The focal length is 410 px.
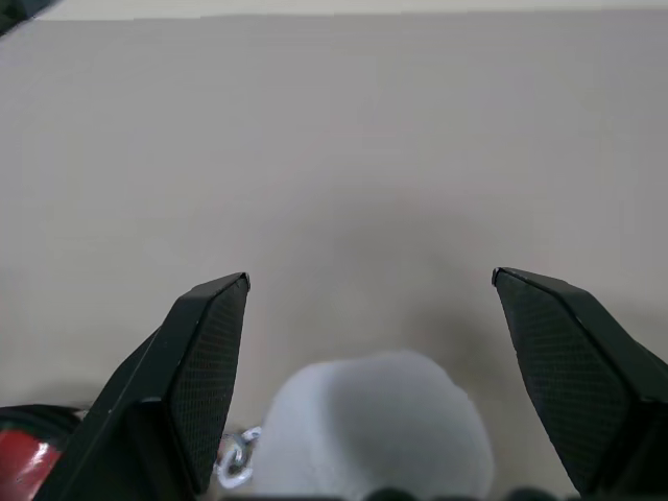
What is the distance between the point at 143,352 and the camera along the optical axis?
6.9 centimetres

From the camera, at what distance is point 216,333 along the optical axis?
0.08 meters

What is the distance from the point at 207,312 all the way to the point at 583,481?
7.2 centimetres

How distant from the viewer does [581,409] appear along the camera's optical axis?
0.229 ft

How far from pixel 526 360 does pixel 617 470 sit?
28mm

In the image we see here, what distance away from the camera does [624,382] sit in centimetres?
6.1

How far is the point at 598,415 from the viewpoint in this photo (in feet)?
0.22

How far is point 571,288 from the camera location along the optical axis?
0.08 metres

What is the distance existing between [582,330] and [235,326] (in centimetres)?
6.9

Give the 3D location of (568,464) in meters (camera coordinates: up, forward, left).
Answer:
(-0.039, 0.074, -0.044)

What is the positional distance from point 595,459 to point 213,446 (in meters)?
0.07

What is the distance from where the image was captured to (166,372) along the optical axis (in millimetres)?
63

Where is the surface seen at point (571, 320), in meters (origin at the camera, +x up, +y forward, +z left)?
(-0.012, 0.073, -0.044)

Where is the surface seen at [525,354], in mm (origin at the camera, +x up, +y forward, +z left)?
(-23, 91, -44)

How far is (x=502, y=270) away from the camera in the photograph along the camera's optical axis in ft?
0.35

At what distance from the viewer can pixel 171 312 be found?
0.249 feet
